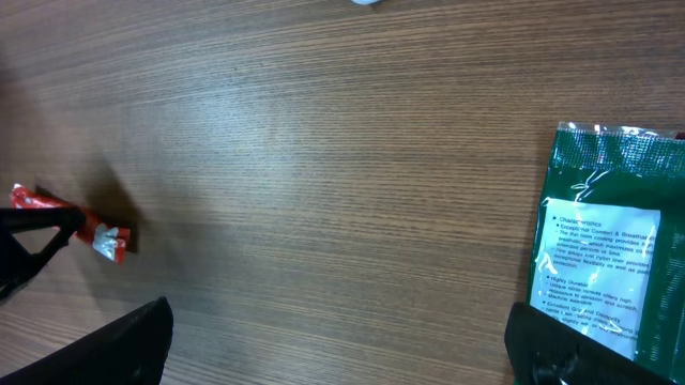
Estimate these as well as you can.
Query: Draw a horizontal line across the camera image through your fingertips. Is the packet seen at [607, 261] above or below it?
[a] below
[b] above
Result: b
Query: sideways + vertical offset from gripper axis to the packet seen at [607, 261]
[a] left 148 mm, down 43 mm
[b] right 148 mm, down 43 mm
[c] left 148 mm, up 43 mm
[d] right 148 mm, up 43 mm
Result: b
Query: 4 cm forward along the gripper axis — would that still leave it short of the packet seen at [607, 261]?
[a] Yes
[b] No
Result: a
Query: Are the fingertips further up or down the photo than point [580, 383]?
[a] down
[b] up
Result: b
